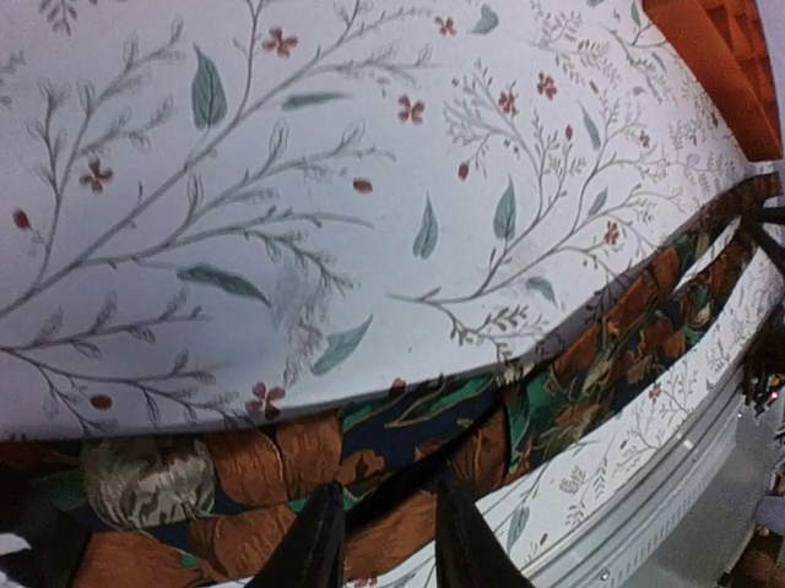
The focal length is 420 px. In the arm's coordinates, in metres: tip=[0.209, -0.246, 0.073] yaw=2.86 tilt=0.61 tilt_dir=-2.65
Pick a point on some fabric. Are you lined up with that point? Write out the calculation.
Fabric: at (189, 508)
Where the gripper would land if lowered vertically: (317, 423)
Offset right in the image ≈ -0.052 m
Offset up in the image ≈ -0.031 m
Image right, in the arm's axes = (cos(yaw), sin(yaw)) = (cos(2.86), sin(2.86)) = (-0.961, 0.278)
Image up, in the arm's axes = (-sin(yaw), cos(yaw)) = (-0.278, -0.961)
Move = offset right * image right + offset up * image up = -0.052 * (-0.961, 0.278) + (-0.031) * (-0.278, -0.961) = (0.059, 0.015) m
New position = tip + move = (0.209, -0.246) + (0.059, 0.015) = (0.268, -0.231) m
Length of the move = sqrt(0.059^2 + 0.015^2) = 0.061 m
Lined up (within 0.02 m)? 0.061 >= 0.02, so no
